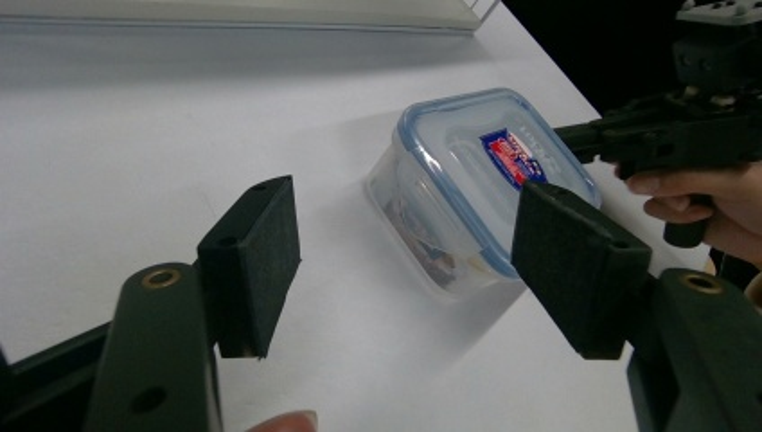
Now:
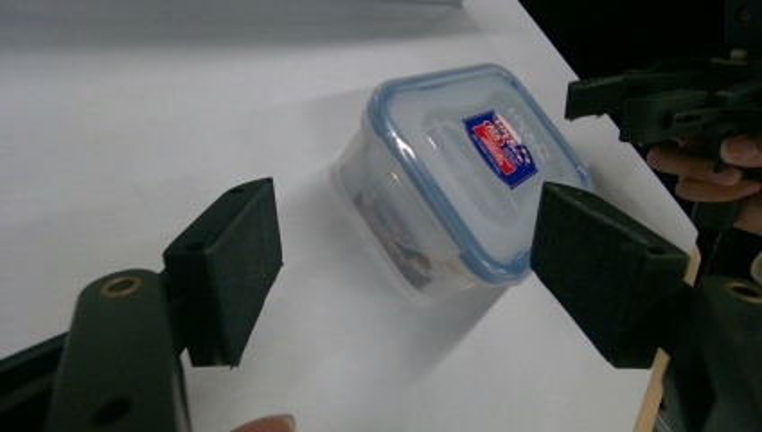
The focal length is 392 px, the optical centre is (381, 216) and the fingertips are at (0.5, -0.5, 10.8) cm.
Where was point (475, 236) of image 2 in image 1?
[494, 235]
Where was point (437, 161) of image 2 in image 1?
[459, 172]
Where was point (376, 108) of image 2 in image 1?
[405, 127]
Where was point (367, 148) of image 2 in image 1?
[397, 162]
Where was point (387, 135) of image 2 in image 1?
[415, 150]
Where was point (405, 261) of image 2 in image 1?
[431, 262]
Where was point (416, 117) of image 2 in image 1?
[439, 135]
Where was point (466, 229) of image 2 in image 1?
[486, 229]
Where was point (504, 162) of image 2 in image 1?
[517, 174]
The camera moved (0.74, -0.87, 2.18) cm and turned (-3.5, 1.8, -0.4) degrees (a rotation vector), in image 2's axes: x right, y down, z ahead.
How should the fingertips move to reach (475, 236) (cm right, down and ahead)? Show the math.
Match in image 1: (494, 235)
Lens distortion: small
Without the rotation = (494, 235) rotated by (3.5, -1.8, 0.4) degrees = (481, 212)
Disparity in y = 212 - 236 = -24 px
Pixels from centre = 212 - 216 = -4 px
Depth = (focal length × move down - pixels from centre × move ahead) / disparity = (392 × (-0.87) - (-4) × 2.18) / (-24) = (-341.04 - (-8.72)) / (-24) = -332.32 / (-24) = 13.8 cm
Right of the camera = (x - centre x) × depth / focal length = (475 - 381) × 13.8 / 392 = 3.3 cm
Down from the camera = (y - centre y) × depth / focal length = (236 - 216) × 13.8 / 392 = 0.7 cm
From the fingertips = (right, down, depth) - fingertips = (3.3, 0.7, 13.8) - (0.5, -0.5, 10.8) = (2.8, 1.2, 3.0) cm
If I closed now, would that point be between the fingertips? no
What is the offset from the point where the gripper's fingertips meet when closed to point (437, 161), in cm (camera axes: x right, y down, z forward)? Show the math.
Match in image 1: (459, 172)
Lens distortion: small, but there's too little parallax to triangulate reliably
Depth ≈ 14.8 cm
Right of the camera = (x - centre x) × depth / focal length = (437 - 381) × 14.8 / 392 = 2.1 cm
Down from the camera = (y - centre y) × depth / focal length = (161 - 216) × 14.8 / 392 = -2.1 cm
From the fingertips = (right, down, depth) - fingertips = (2.1, -2.1, 14.8) - (0.5, -0.5, 10.8) = (1.6, -1.6, 4.0) cm
If I closed now, would that point be between the fingertips? no
